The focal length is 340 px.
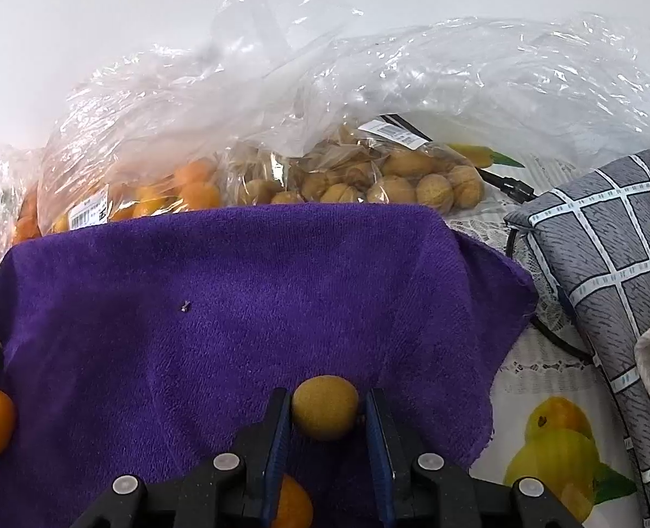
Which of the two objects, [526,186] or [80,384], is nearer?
[80,384]

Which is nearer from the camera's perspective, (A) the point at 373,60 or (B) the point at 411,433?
(B) the point at 411,433

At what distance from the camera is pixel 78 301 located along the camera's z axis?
0.593 feet

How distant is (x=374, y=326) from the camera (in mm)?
143

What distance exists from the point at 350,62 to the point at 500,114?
2.94 inches

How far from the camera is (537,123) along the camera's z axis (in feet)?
0.469

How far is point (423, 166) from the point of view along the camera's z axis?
7.28 inches

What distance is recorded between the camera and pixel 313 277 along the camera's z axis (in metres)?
0.159

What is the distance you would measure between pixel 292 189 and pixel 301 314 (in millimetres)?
76

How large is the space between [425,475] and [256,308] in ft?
0.374

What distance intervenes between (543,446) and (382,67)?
0.174 m

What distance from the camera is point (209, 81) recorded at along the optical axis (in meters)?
0.184

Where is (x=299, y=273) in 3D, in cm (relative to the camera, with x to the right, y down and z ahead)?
(-1.2, 0.5, 16.1)

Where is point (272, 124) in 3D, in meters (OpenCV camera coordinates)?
(-0.030, -0.082, 0.183)

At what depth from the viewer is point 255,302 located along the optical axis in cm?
16.1

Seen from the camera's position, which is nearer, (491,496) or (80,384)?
(491,496)

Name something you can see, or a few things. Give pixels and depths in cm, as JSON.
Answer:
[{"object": "purple towel", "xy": [240, 301], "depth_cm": 16.3}]

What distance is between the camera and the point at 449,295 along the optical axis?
0.118 metres
